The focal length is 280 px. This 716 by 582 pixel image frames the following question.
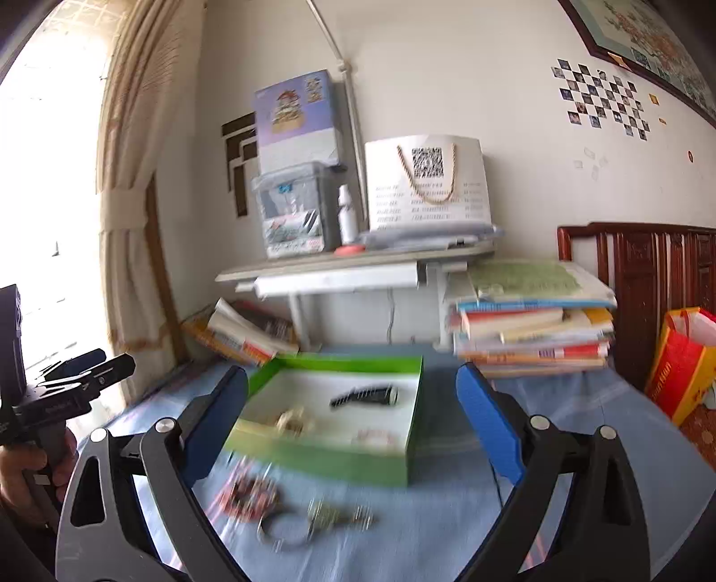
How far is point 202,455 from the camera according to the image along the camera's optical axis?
0.065 meters

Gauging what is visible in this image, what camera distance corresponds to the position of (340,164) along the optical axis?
0.555 metres

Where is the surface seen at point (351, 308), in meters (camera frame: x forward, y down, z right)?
(0.700, 0.044, -0.008)

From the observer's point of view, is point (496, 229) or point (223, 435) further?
point (496, 229)

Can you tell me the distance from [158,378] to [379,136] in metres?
0.794

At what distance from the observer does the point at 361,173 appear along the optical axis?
60.0 centimetres

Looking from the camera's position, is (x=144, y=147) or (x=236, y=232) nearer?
(x=144, y=147)

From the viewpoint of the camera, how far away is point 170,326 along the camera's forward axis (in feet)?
1.865

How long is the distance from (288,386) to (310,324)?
251mm

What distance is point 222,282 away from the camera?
44.8 centimetres

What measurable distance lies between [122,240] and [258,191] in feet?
1.053

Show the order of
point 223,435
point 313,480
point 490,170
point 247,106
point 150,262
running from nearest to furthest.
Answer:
point 223,435, point 313,480, point 150,262, point 490,170, point 247,106

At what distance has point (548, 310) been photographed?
0.356m

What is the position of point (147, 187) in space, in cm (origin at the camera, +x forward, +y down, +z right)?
(48.9, -24.8, -49.4)

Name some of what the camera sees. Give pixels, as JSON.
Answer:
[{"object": "red-yellow bag", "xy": [680, 363]}, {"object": "small pink bracelet", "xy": [374, 438]}]

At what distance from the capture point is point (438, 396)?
0.415m

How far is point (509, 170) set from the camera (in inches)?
21.20

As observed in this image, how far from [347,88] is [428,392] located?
2.310ft
